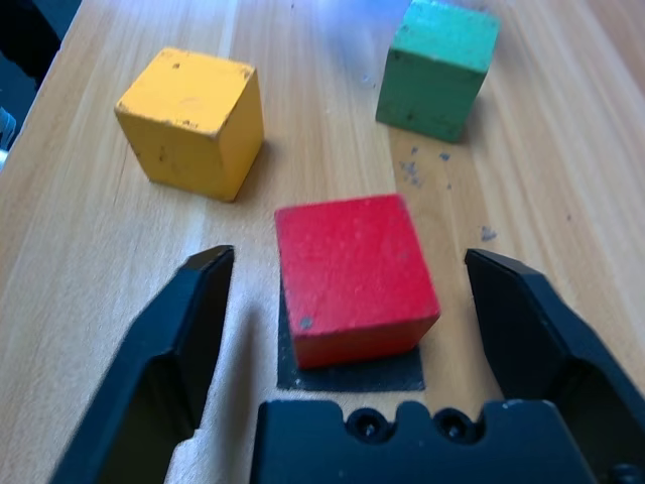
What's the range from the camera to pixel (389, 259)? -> 0.118 m
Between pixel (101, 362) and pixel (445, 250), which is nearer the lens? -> pixel (101, 362)
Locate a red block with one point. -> (353, 267)
